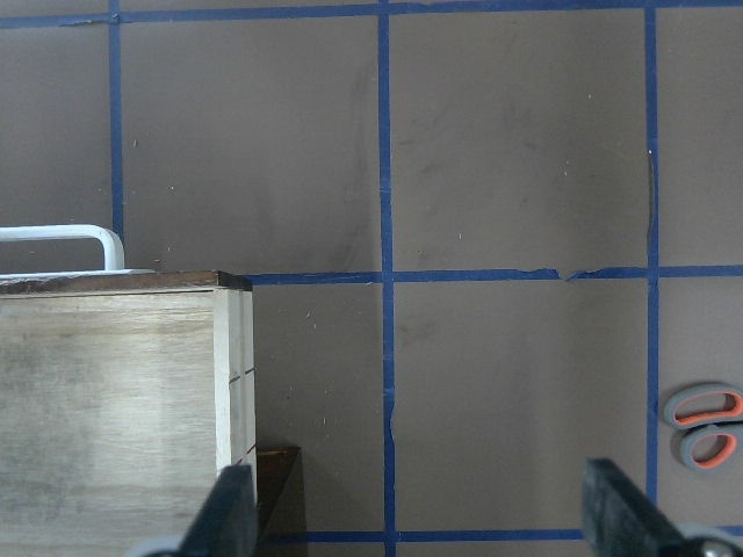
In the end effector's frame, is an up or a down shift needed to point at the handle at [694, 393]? down
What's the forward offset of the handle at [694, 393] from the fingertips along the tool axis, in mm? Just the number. 321
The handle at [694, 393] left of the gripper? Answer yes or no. No
